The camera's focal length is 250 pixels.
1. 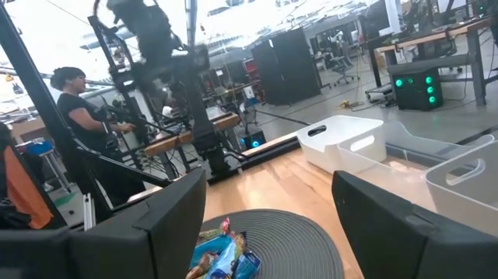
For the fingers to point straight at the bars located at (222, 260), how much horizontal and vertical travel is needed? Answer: 4.8 cm left, 23.1 cm down
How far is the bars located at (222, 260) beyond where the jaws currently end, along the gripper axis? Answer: 17.4 cm
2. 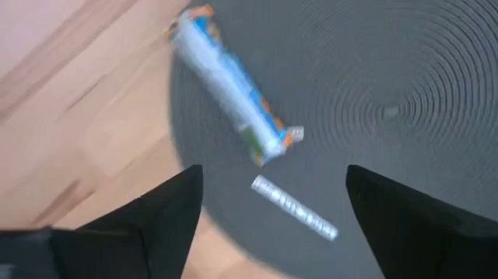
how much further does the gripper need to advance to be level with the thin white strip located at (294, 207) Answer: 10.3 cm
